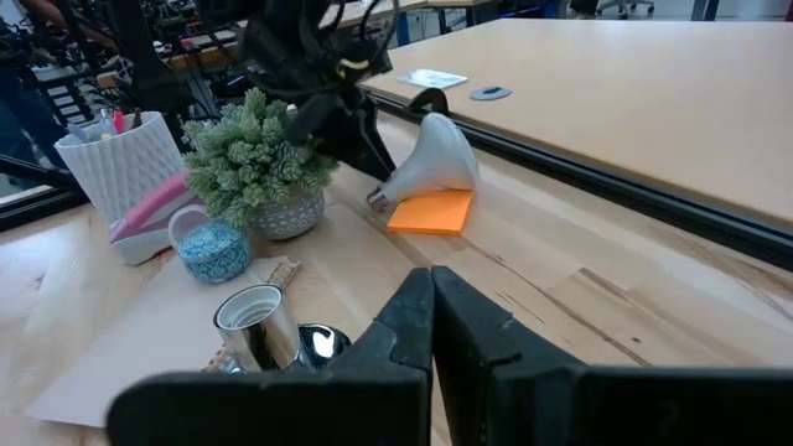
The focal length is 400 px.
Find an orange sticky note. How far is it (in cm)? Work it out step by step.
Location: (426, 212)
Edges: (393, 212), (467, 212)
Apparent span = 467 - 393 = 74 px
Actual span: about 7.9 cm
Depth = focal length * actual span / apparent span = 400 * 7.9 / 74 = 42.7 cm
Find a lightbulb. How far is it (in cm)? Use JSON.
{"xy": [441, 151], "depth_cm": 40.8}
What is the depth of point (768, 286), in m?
0.275
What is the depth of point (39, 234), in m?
0.550
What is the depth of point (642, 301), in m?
0.283
